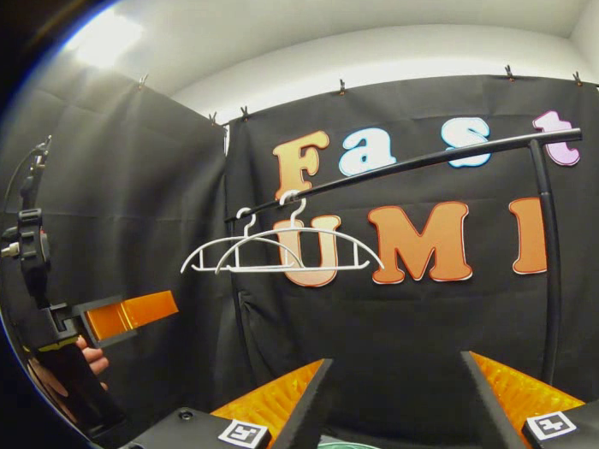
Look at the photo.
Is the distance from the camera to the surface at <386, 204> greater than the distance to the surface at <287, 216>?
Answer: no
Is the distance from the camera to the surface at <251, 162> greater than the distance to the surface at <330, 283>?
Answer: yes
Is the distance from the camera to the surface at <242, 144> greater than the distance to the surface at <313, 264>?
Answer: yes
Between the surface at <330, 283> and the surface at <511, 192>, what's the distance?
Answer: 32.6 inches
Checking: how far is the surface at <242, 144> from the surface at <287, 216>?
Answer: 24.1 inches
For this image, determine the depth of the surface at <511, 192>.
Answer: 30.3 inches
